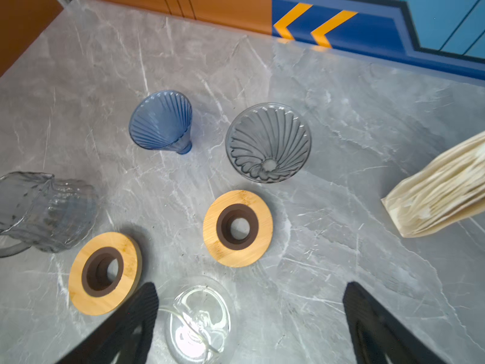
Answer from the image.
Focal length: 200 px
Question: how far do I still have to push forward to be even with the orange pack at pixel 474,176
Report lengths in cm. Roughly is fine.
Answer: 12 centimetres more.

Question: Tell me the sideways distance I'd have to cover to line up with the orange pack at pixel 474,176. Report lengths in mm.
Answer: Something like 229 millimetres right.

